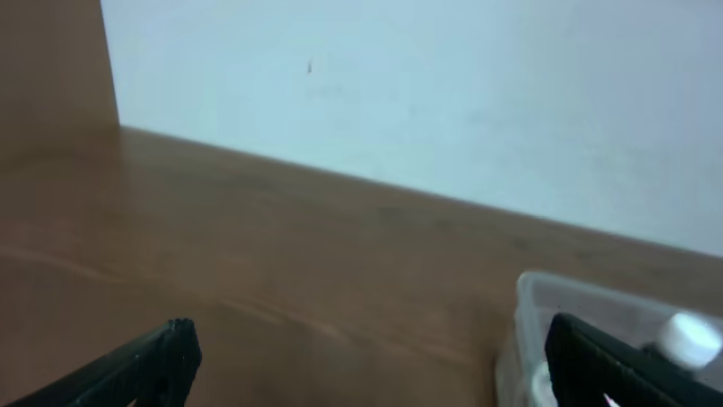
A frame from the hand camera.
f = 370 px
[request] Is the fingertip distance to the white cap at (689, 344) shorter than 12 cm? (Y/N)
[reply] N.
